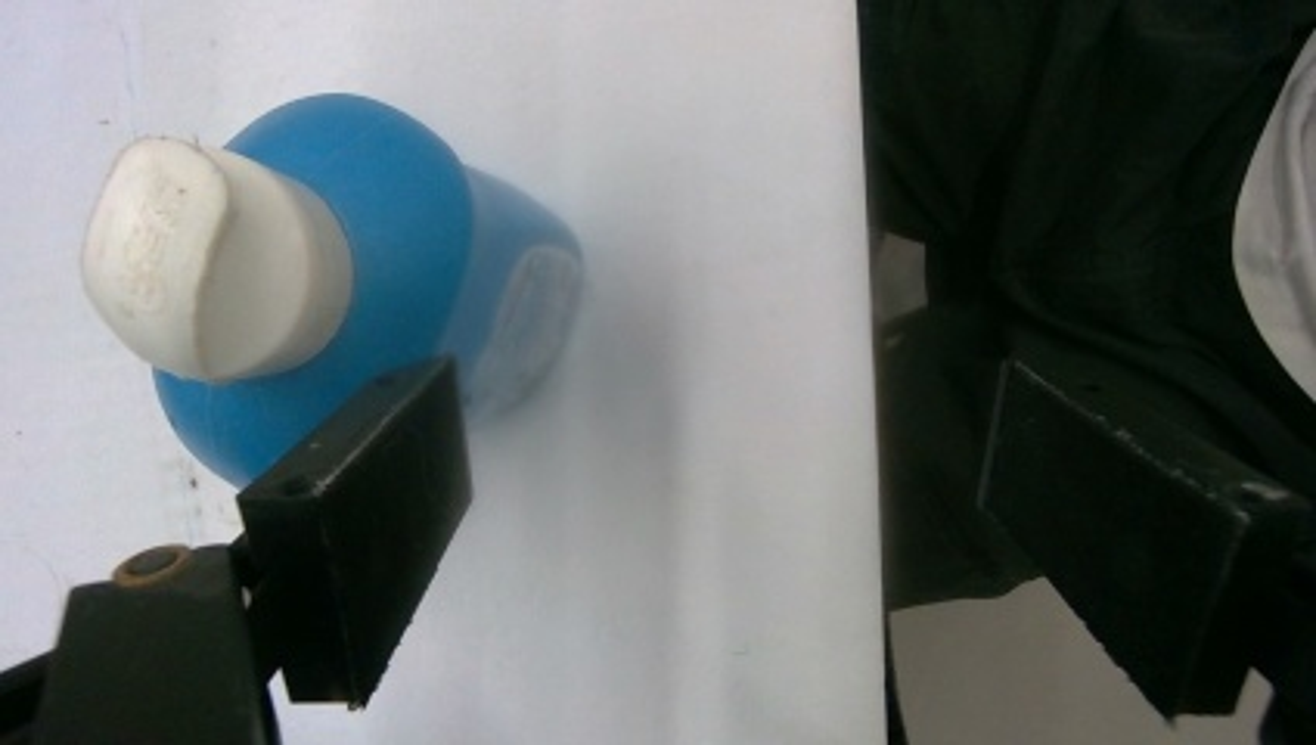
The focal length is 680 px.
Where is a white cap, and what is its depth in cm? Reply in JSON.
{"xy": [215, 259], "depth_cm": 8.5}
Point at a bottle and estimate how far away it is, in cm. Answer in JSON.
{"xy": [308, 256], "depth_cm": 9.5}
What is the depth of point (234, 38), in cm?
27.5
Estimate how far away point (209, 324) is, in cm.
8.8
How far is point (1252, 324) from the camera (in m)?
0.36
